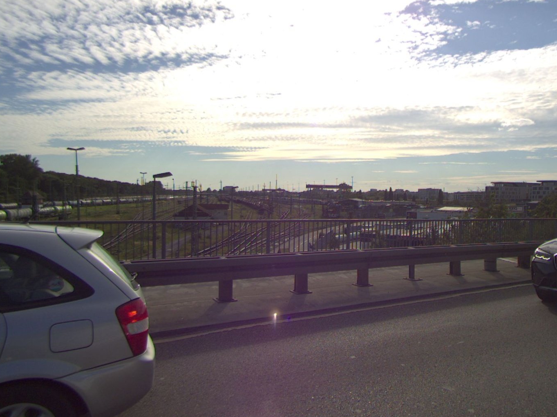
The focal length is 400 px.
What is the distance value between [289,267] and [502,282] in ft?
16.1

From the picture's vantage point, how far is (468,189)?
82.9 ft

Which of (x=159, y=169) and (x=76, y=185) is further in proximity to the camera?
(x=76, y=185)

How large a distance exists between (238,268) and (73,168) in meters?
26.3

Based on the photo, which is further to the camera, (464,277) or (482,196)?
(482,196)

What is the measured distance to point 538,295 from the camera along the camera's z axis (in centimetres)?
613

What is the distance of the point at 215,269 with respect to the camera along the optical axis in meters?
5.79

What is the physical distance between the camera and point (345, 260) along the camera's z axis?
268 inches

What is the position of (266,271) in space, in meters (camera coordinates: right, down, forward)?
(-0.17, 0.92, 6.06)

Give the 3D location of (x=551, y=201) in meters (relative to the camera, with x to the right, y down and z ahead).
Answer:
(35.81, -0.85, 50.62)

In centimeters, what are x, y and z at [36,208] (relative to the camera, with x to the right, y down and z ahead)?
(-2103, 2, 3663)

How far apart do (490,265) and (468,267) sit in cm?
50

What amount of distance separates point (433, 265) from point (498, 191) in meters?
17.5

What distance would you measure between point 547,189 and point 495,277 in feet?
173

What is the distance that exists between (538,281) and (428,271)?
2.63 meters

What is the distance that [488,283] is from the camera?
7870 millimetres

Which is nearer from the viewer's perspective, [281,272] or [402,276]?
[281,272]

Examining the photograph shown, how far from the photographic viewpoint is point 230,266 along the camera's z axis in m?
5.85

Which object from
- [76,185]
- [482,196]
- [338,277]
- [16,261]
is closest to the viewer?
[16,261]

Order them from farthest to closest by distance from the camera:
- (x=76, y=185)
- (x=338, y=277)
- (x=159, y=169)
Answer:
(x=76, y=185) → (x=159, y=169) → (x=338, y=277)

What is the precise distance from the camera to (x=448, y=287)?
7358 mm

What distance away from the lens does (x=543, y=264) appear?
6.11m

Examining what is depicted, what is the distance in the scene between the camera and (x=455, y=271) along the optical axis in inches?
336
